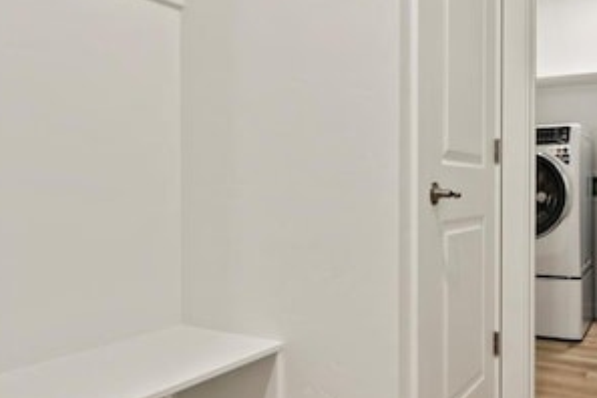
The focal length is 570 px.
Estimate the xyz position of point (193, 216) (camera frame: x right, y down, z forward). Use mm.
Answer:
(-310, 50, 1803)

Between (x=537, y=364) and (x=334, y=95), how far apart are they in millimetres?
2200

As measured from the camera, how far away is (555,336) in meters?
3.40

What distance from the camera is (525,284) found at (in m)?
2.09

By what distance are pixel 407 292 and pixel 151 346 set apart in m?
0.70

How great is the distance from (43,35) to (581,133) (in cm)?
315

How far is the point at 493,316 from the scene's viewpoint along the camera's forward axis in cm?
211

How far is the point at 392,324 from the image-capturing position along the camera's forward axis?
4.61 ft

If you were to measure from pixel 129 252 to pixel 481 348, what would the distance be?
1230mm

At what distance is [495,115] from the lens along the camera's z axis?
2073mm

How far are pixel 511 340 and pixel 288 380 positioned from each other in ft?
3.24

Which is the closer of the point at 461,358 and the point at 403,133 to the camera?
the point at 403,133

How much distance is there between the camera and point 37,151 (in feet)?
4.81

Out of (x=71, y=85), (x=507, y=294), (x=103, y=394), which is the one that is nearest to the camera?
(x=103, y=394)

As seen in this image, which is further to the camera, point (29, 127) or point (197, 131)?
point (197, 131)

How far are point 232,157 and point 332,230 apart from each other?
40 centimetres

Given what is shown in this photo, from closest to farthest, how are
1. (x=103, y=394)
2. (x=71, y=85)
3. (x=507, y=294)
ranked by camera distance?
(x=103, y=394) → (x=71, y=85) → (x=507, y=294)

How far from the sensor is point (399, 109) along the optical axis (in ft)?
4.53

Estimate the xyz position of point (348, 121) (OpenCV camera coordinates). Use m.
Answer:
(0.14, -0.20, 1.47)

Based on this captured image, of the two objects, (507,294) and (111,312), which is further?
(507,294)

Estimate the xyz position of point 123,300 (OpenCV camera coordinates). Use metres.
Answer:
(-0.48, 0.28, 1.68)

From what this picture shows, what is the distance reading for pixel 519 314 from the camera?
6.90ft

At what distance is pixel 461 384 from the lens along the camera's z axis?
5.97ft
